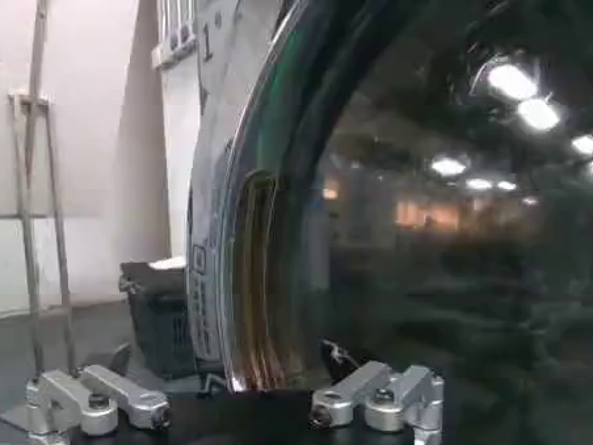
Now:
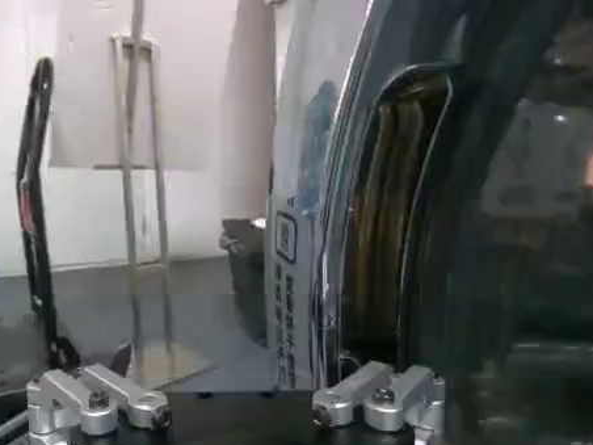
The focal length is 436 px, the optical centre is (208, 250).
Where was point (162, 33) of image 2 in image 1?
[57, 91]
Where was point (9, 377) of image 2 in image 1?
out of view
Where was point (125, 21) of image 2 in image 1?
[22, 81]
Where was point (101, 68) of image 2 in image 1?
out of view
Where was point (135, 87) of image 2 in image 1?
[33, 141]
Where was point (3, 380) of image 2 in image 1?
out of view
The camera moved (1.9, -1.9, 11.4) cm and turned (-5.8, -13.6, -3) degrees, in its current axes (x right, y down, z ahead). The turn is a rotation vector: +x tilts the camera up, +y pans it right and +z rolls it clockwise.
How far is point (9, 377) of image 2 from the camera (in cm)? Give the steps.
In image 1: out of view, so can't triangulate
Depth by eye ≈ 99.7 cm
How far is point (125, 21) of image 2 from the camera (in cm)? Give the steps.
In image 1: (22, 81)
Lens distortion: small
Corrected for the turn = (22, 81) rotated by (5.8, 13.6, 3) degrees = (139, 35)
Disparity in x = 139 − 125 = 14 px
Pixels from centre = 139 − 208 = -69 px
Depth = (focal length × move right − pixels from centre × move ahead) ÷ disparity = (436 × 1.9 − (-69) × 11.4) ÷ 14 = (828.4 − (-786.6)) ÷ 14 = 1615 ÷ 14 = 115.4 cm
